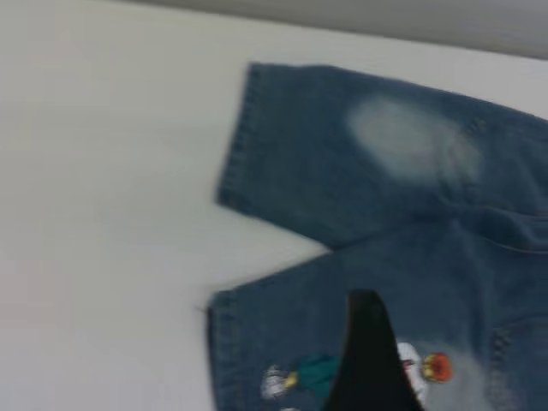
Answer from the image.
**Which is the closer of the two, the spot at pixel 195,297 or the spot at pixel 252,159?**
the spot at pixel 195,297

**Which is the closer of the two, the spot at pixel 38,265 or the spot at pixel 224,187?**
the spot at pixel 38,265

**Depth of the spot at pixel 295,272 from the viewer?**
48.3 cm

**what is distance of the spot at pixel 173,180 to the camera**
50.6 cm

**Camera-to-spot at pixel 64,143 range?**
49.8 cm

